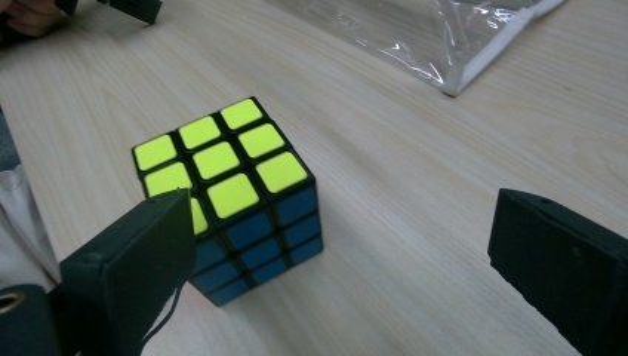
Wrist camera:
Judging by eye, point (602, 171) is 171mm from the camera.
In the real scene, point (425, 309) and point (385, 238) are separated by 36mm, point to point.
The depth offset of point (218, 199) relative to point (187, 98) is -129mm.
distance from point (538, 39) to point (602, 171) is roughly 131mm
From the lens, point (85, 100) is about 249mm away.
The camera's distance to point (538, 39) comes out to 248mm.
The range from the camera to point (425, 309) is 137mm.
